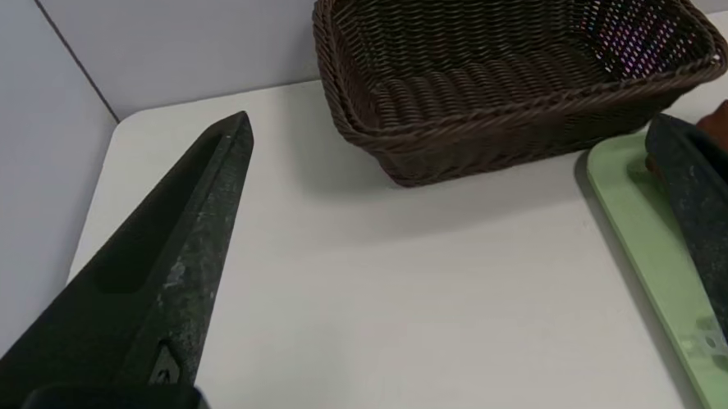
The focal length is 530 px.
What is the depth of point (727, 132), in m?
0.370
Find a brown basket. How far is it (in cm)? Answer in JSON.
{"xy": [503, 58], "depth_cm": 53.5}
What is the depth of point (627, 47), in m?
0.483
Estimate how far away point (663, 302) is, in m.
0.347
